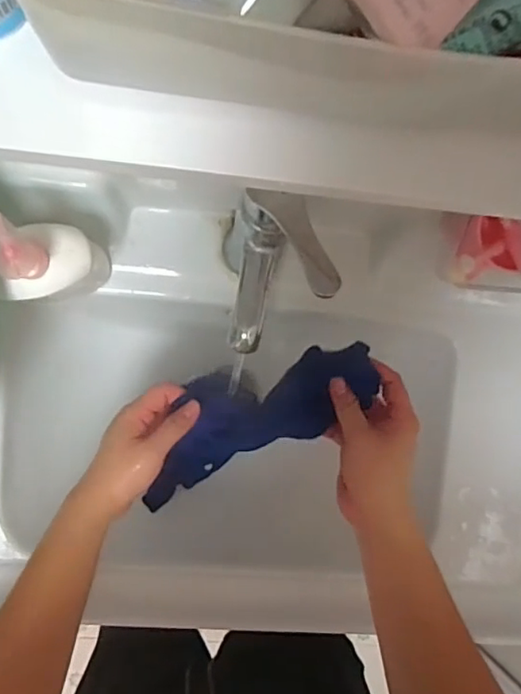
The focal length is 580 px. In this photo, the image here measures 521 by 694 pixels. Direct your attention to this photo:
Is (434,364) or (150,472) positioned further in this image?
(434,364)

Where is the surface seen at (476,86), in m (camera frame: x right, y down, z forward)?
(0.105, -0.124, 0.309)

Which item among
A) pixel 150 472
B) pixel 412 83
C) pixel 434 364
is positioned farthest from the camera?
pixel 434 364

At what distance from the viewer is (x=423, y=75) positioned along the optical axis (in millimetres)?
317

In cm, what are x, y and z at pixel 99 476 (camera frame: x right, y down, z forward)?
(-13.7, 11.3, 47.2)

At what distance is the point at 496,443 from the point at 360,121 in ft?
1.571

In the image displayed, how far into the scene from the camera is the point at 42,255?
476 mm

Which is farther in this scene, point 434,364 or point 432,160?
point 434,364

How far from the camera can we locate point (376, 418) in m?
0.502

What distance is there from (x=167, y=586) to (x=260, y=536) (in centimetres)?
13.1

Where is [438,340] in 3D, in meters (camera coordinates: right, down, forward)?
(0.197, -0.001, 0.659)

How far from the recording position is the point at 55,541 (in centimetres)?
43.7

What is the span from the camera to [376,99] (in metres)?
0.328

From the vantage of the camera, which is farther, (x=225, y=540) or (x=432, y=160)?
(x=225, y=540)

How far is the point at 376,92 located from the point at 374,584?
0.366 metres

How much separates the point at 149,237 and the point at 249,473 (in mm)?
298

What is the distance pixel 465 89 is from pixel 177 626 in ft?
2.040

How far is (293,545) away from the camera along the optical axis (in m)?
0.684

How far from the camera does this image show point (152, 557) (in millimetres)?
669

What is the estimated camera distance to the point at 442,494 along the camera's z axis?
0.668 metres

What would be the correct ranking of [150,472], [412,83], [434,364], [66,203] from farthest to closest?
[434,364] > [66,203] > [150,472] > [412,83]

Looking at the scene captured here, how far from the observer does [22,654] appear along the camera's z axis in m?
0.379

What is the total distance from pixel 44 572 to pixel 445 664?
0.322 meters
